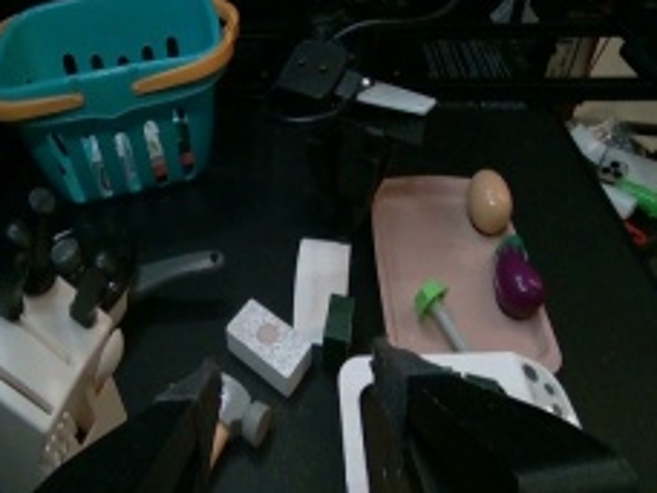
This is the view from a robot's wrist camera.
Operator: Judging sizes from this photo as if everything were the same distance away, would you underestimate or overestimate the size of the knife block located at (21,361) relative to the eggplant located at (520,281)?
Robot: overestimate
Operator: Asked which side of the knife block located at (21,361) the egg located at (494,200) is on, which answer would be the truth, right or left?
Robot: right
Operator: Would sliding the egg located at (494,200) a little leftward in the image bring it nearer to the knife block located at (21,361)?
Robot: yes
